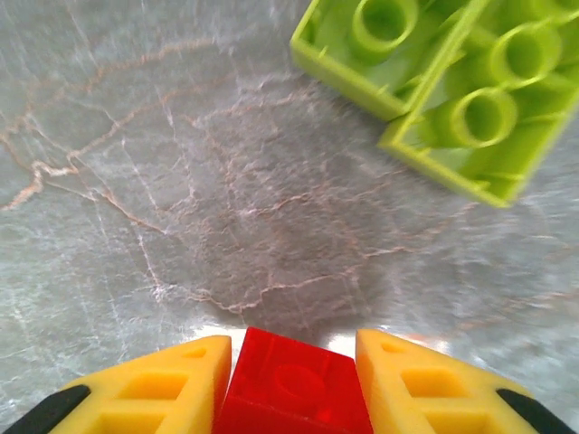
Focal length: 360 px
Operator: what is distance between point 93,183 and point 451,284
I need it in centimetres. No need to be exact. Reply in plain English.
Robot: My estimate is 12 cm.
Operator: Who's closer to the camera, point 119,329 or point 152,368? Reply in plain English.
Robot: That would be point 152,368.
Operator: What's the 3D distance point 119,329 to point 81,289? I need it in centimetres. No need to be exact. Reply in plain English.
Robot: Approximately 2 cm.
Operator: i need the depth for point 81,289
I need it in centimetres. No need to be exact. Reply in plain English.
Robot: Estimated at 12 cm.
Operator: Can you tell how far point 441,323 is from the camera? I need it in centimetres. No need to be exact. Reply in plain English.
Robot: 11 cm.
Operator: Give the depth of point 93,183 relative to the camera. I need it in centimetres. No need to be exact. Reply in plain English.
Robot: The depth is 11 cm.
Operator: Point 451,284 is how far from the camera? I need it in centimetres. No need to be exact. Reply in plain English.
Robot: I'd estimate 11 cm.
Operator: Distance of point 441,323 relative to point 152,368? I need it in centimetres. No need to be exact. Reply in plain English.
Robot: That's roughly 9 cm.
